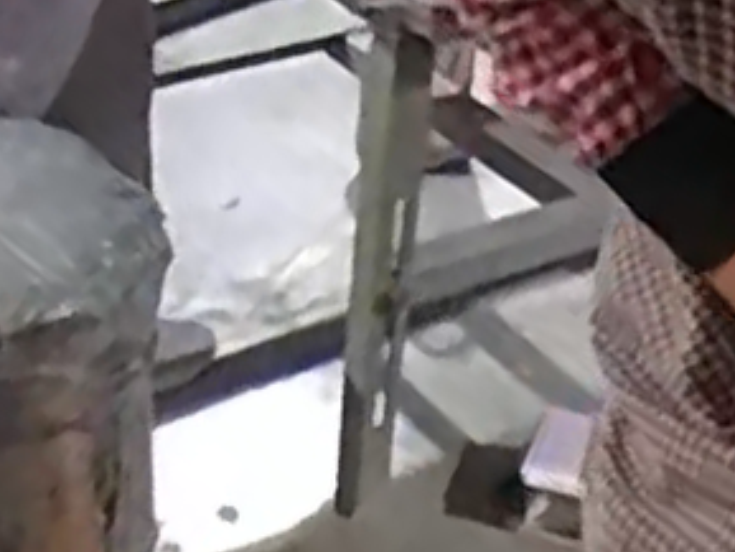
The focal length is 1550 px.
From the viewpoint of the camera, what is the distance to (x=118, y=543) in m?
1.380

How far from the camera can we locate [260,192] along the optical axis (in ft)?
6.302

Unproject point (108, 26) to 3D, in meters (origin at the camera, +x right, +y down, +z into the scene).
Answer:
(-0.233, -0.223, 1.398)

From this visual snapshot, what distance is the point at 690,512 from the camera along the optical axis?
0.594 meters

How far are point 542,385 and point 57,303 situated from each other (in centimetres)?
56.9

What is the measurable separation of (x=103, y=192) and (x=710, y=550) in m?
0.773

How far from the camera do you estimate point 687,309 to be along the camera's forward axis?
587 mm

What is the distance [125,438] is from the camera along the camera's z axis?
1349 millimetres

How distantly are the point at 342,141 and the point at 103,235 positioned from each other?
2.801ft

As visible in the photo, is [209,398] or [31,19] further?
[209,398]

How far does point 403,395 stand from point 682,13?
113.8 centimetres

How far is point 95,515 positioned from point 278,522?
0.673 feet

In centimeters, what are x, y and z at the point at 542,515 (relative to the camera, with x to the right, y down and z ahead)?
(16.4, 22.4, 144.7)

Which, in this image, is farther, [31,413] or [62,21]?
[62,21]

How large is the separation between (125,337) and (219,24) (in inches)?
38.20

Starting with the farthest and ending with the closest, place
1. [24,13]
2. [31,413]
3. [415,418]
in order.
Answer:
1. [415,418]
2. [24,13]
3. [31,413]

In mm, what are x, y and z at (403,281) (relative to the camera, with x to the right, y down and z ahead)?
(30, 5, 1329)

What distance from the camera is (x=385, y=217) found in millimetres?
1283

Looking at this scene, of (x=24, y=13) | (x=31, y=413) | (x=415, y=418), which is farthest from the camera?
(x=415, y=418)

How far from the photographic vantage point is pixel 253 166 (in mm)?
1906

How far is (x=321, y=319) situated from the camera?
168.1 cm

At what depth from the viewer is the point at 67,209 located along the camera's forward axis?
1.224 meters

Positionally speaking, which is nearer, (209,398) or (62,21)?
(62,21)
